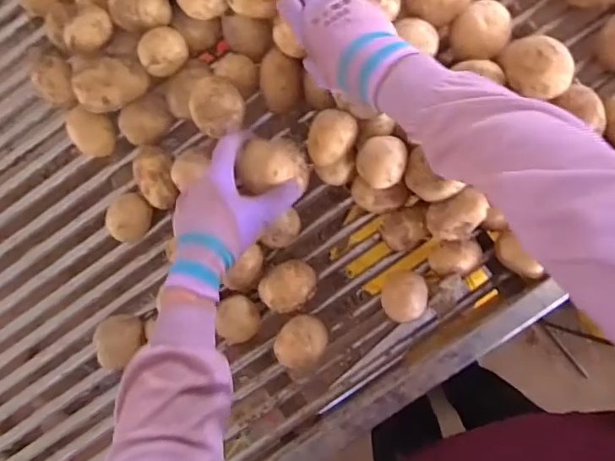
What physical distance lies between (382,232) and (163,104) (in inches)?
11.73

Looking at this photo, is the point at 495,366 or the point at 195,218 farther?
the point at 495,366

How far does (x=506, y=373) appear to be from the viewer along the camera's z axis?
1239mm

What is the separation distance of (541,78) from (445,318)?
0.271 metres

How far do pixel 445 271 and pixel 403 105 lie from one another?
211 millimetres

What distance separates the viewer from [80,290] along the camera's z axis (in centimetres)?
65.9

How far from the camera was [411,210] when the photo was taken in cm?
57.7

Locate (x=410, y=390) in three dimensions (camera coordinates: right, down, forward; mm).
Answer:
(109, 168, 547)

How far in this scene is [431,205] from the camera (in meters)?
0.560

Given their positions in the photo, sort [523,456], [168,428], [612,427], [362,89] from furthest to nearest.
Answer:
[362,89]
[168,428]
[523,456]
[612,427]

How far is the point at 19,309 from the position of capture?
67.3 centimetres

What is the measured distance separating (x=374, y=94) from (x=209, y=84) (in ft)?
0.704

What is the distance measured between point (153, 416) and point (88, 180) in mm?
375

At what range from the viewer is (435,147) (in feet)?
1.354

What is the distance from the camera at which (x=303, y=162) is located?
1.892ft

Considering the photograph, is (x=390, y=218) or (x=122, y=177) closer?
(x=390, y=218)

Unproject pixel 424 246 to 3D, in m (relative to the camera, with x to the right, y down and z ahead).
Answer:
(0.134, 0.018, 0.596)

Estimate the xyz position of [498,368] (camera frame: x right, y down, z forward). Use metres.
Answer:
(0.459, 0.332, 1.248)

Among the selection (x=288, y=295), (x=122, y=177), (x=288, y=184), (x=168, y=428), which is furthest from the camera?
(x=122, y=177)

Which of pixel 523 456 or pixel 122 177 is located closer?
pixel 523 456

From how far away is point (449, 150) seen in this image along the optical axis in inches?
15.89

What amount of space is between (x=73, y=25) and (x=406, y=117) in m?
0.399

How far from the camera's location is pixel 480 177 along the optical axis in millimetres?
391
